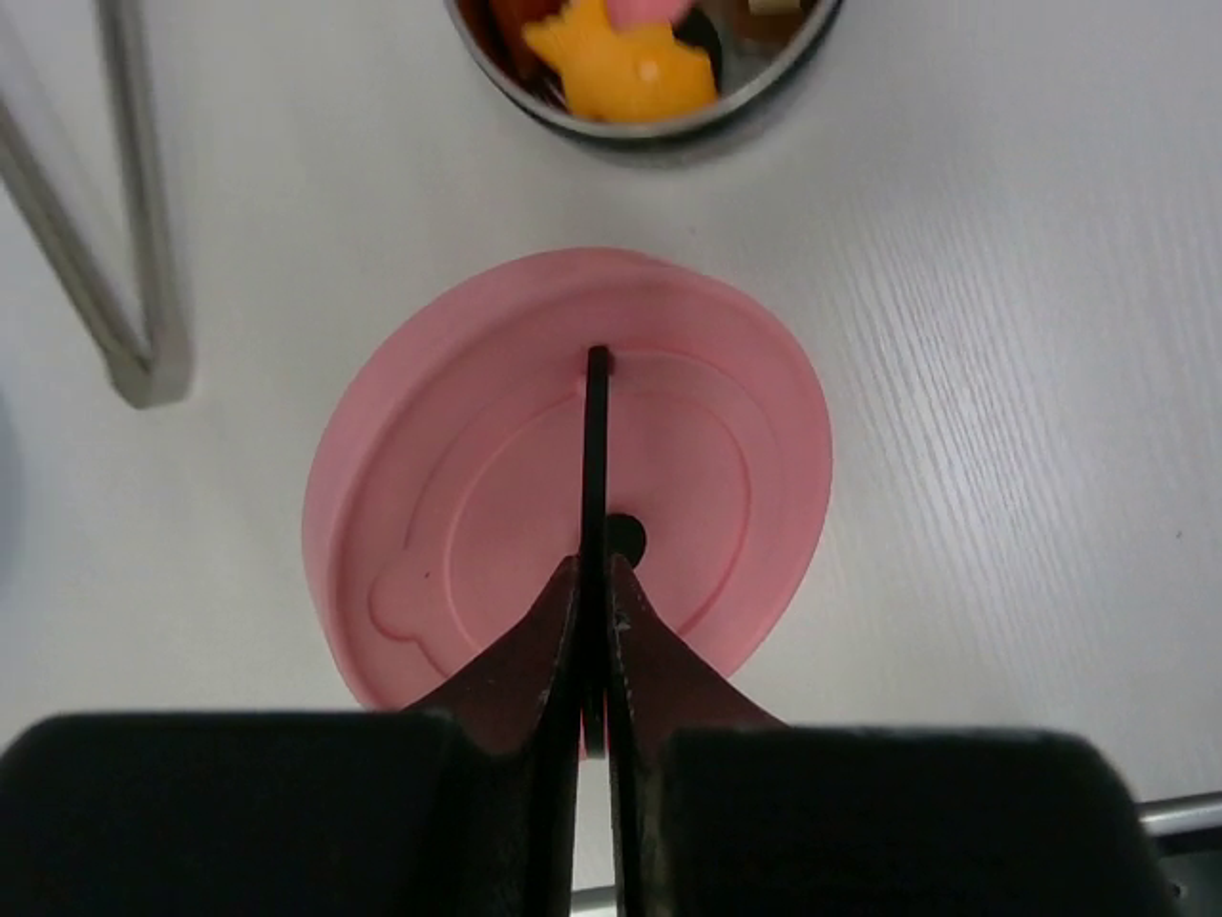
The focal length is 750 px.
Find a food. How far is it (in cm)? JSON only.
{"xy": [621, 67], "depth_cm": 22.4}
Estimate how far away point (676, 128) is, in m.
0.205
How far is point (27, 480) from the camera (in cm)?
35.0
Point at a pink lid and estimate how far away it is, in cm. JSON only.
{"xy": [459, 516], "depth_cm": 15.5}
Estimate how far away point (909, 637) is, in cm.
28.2
